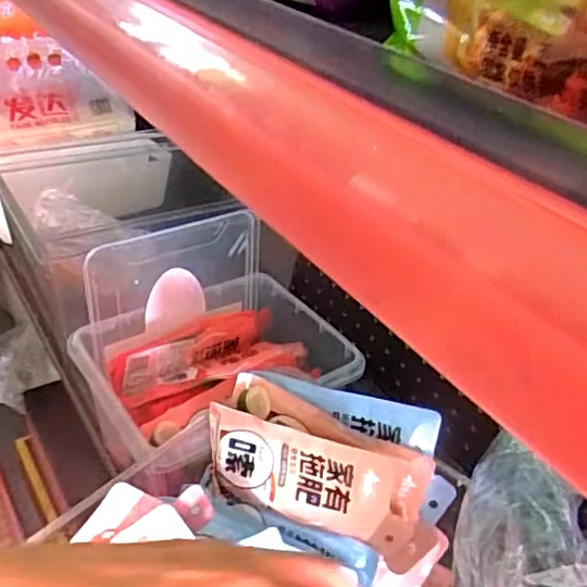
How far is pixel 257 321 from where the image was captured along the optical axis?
0.551m

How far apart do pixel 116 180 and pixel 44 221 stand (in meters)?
0.101

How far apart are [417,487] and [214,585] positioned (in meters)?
0.199

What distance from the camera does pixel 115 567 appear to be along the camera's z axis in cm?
20.8

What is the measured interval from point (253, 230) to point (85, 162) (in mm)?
285

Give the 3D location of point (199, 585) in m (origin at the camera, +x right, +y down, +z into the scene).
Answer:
(-0.031, 0.097, 0.206)

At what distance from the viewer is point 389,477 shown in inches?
14.15

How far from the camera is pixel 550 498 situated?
28.4 centimetres

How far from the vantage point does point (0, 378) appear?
3.335ft

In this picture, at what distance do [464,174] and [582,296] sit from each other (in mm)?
31

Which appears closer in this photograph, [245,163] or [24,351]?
[245,163]

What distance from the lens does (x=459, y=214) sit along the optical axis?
0.115 meters

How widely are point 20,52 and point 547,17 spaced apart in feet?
3.231

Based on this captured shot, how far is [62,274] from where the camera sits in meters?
0.691

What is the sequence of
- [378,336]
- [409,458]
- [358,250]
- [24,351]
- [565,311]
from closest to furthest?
[565,311], [358,250], [409,458], [378,336], [24,351]

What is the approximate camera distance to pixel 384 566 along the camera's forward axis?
38.1 cm

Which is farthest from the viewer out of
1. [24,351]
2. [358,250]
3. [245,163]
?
[24,351]

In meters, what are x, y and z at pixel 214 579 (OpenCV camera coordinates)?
(-0.026, 0.096, 0.208)

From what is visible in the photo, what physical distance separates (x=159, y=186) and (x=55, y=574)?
0.580m

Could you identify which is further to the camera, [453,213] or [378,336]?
[378,336]

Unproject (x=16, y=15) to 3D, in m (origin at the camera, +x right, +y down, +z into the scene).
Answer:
(-0.472, -0.474, 1.057)

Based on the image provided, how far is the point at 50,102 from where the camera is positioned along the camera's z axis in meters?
0.916
